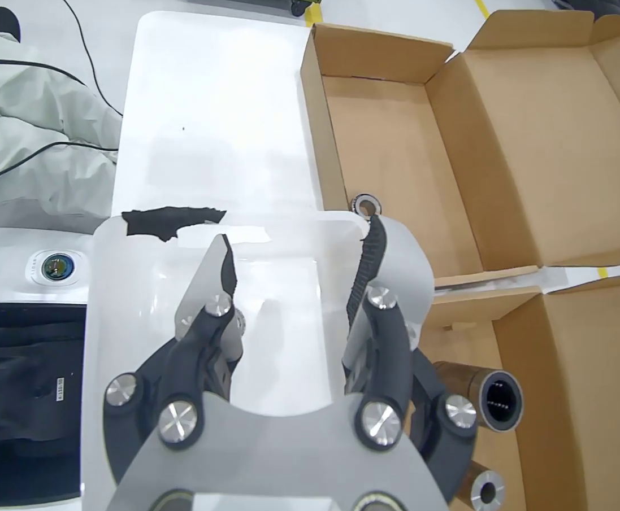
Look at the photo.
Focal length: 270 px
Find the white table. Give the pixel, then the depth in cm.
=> <215, 136>, 30.3 cm
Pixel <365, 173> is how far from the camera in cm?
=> 33.8
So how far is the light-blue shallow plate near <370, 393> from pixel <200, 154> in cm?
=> light-blue shallow plate not found
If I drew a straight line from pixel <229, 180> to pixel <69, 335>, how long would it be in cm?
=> 48.4
